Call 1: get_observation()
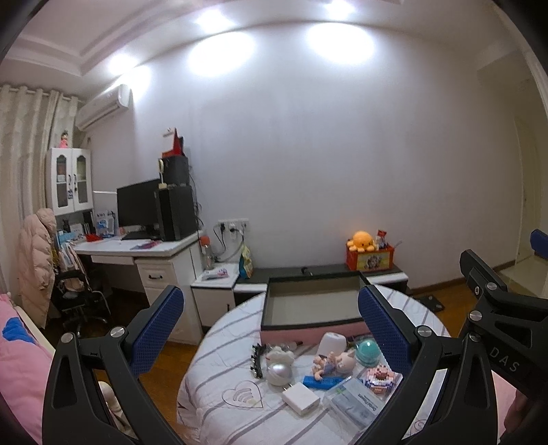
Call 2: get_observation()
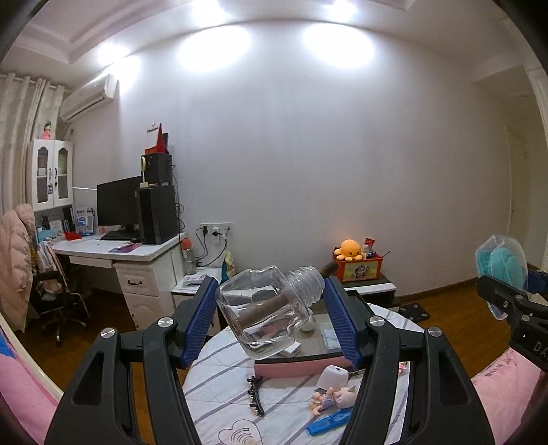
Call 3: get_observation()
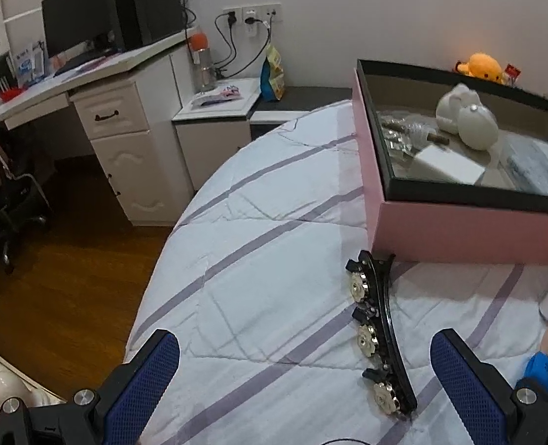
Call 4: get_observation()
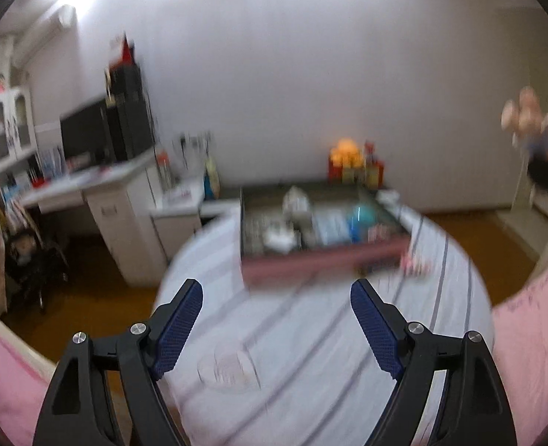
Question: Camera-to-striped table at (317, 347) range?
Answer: 24.2 cm

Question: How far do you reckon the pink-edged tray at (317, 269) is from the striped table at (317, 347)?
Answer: 12.3 cm

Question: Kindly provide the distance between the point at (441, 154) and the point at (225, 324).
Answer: 200.7 cm

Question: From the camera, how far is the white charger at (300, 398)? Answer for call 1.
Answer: 23.5 cm

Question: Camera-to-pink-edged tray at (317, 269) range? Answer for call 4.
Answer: 33.4 cm

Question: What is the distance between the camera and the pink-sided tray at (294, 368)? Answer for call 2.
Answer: 32.8 cm

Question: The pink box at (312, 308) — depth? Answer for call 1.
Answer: 52.0 cm

